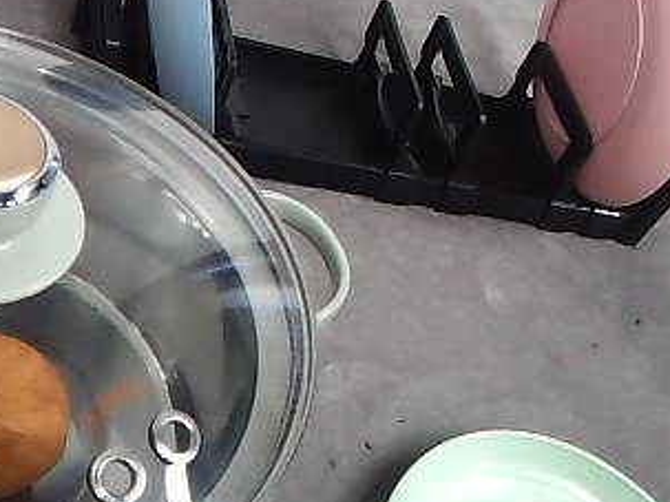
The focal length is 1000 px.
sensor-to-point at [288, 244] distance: 39.2 cm
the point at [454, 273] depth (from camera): 63.3 cm
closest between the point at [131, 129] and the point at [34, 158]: the point at [34, 158]
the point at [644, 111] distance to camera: 60.7 cm
